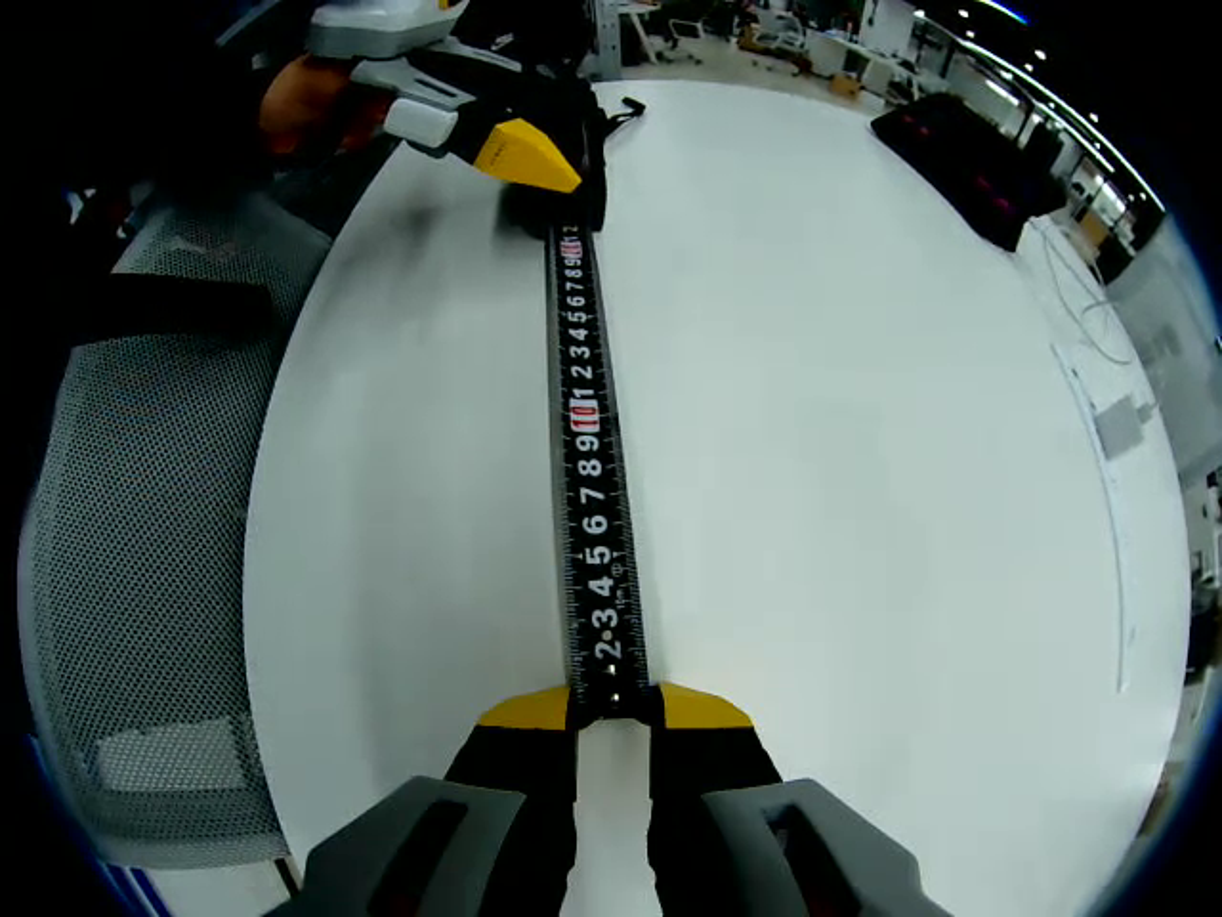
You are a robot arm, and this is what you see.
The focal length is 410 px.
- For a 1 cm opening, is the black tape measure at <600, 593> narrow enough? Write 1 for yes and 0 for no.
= 0
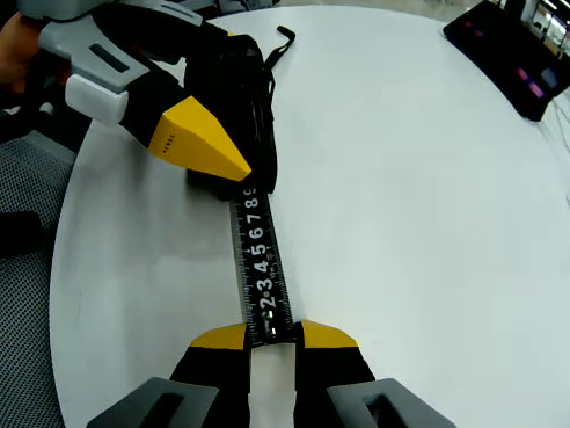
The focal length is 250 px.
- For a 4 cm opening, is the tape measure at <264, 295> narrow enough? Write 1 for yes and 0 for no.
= 1
